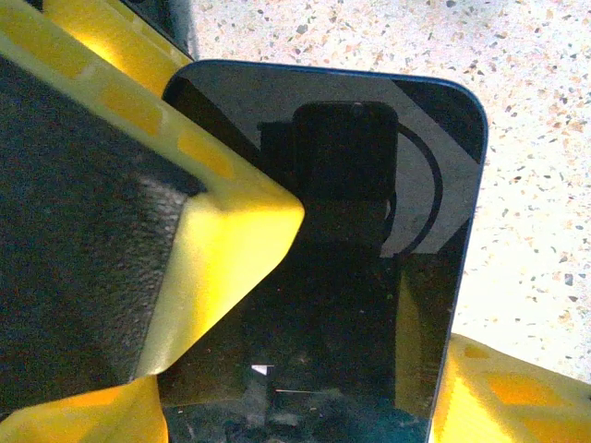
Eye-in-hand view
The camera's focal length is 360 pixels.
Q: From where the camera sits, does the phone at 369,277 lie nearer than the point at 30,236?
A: no
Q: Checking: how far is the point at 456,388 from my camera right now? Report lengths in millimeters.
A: about 75 millimeters
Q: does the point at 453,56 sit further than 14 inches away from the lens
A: no
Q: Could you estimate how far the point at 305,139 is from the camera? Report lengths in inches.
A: about 3.0 inches
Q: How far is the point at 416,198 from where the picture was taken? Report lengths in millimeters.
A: about 77 millimeters
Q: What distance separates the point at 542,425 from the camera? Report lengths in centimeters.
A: about 5.6 centimeters
